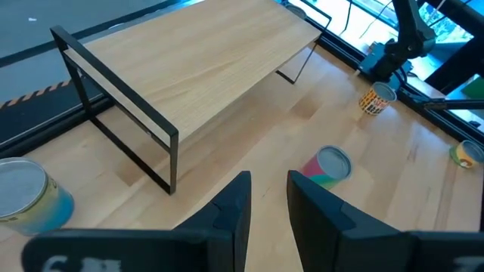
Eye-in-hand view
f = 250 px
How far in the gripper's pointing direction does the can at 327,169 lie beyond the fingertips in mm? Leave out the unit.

258

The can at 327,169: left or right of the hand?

right

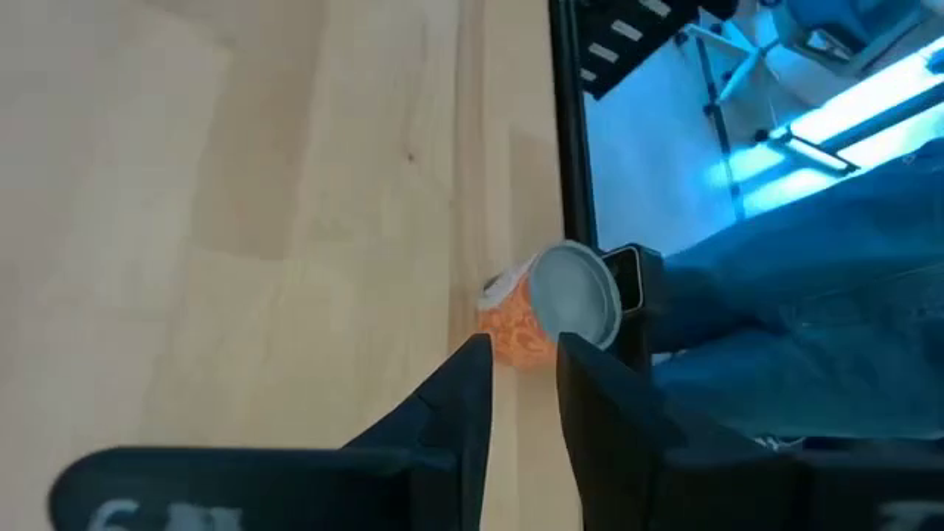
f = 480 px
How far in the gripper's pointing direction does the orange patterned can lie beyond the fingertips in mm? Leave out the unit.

144

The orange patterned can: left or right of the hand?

right

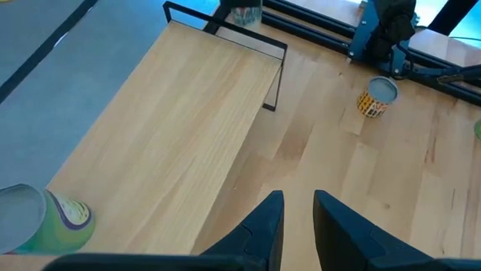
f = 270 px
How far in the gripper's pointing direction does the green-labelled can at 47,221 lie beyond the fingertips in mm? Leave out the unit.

112

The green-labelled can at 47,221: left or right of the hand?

left

